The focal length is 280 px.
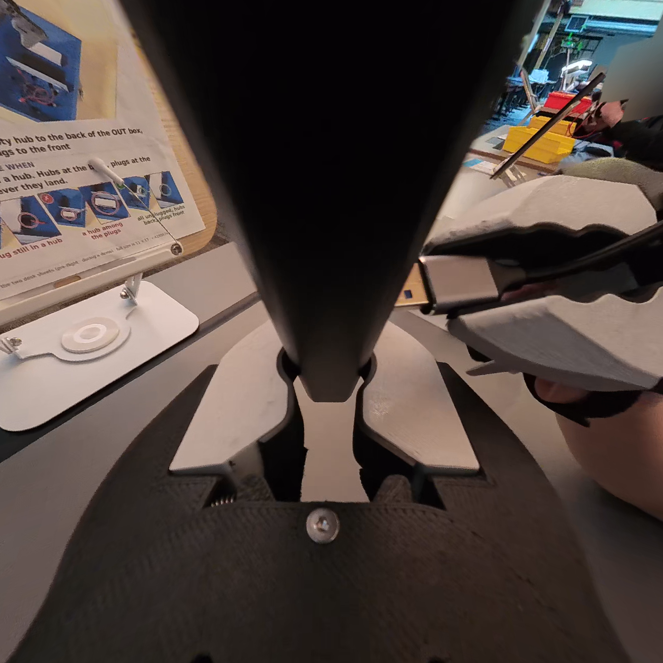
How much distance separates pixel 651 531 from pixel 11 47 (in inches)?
27.58

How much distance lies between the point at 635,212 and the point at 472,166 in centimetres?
155.1

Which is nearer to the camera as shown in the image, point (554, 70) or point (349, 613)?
point (349, 613)

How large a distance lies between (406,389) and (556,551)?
43mm

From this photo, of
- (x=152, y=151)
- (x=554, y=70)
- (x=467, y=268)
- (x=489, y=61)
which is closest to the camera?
(x=489, y=61)

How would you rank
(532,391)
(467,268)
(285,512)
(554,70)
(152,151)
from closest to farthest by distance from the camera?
(285,512), (467,268), (532,391), (152,151), (554,70)

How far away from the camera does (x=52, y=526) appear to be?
0.237m

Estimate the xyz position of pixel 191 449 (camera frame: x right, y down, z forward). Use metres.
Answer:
(-0.034, 0.028, 0.067)

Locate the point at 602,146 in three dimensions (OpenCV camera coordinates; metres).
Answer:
(1.683, -1.150, 1.730)

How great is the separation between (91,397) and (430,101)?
1.375ft

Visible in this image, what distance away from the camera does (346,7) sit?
22mm

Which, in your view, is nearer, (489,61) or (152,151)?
(489,61)

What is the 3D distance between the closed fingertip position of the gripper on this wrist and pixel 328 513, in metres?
0.102

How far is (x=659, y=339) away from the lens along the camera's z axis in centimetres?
7.6

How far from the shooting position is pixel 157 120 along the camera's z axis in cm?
27.5

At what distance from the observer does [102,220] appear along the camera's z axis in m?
0.257

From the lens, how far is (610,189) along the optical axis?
0.315ft

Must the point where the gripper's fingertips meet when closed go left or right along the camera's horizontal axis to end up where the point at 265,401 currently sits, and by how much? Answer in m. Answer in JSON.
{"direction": "left", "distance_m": 0.019}

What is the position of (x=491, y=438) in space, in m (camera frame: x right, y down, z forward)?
(0.040, 0.027, 0.069)

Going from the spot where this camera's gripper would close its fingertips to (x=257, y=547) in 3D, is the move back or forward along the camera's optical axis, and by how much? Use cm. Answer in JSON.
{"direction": "back", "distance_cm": 9.7}

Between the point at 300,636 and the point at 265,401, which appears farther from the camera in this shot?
the point at 265,401

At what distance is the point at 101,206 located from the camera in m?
0.255

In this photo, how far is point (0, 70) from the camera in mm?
197

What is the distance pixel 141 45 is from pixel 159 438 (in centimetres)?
7.3

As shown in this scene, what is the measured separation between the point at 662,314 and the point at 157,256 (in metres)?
0.352

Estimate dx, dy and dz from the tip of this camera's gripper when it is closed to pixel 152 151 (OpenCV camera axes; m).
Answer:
(-0.178, -0.170, 0.134)

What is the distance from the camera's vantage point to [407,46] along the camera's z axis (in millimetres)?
24
